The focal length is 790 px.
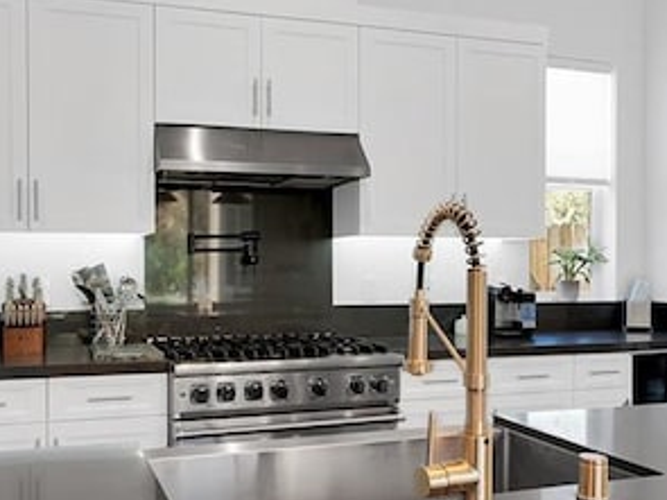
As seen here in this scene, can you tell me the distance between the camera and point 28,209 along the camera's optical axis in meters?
3.10

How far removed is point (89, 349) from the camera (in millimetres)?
3231

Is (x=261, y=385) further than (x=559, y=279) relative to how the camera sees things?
No

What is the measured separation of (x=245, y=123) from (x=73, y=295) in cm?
110

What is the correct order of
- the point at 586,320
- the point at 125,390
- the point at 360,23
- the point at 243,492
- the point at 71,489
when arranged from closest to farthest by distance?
the point at 71,489, the point at 243,492, the point at 125,390, the point at 360,23, the point at 586,320

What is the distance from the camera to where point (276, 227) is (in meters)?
3.86

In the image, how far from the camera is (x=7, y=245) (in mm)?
3363

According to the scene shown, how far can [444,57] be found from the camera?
3.84 meters

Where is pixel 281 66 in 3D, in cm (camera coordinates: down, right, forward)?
(-81, -24, 349)

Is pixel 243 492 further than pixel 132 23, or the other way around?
pixel 132 23

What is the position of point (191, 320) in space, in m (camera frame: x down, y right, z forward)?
(0.33, -0.68, 3.67)

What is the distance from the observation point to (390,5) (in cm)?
420

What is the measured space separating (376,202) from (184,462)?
2.30m

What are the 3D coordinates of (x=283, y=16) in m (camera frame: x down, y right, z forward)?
(-1.02, -0.23, 3.50)

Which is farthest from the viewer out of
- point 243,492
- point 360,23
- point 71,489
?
point 360,23

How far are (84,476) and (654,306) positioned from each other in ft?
13.4

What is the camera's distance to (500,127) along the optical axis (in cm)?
398

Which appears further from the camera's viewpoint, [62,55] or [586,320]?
[586,320]

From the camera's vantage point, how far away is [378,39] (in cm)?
369

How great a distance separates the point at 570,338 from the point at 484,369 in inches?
120

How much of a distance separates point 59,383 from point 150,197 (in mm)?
884

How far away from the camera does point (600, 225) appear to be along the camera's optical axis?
4766 millimetres

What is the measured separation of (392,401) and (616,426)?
1515 millimetres
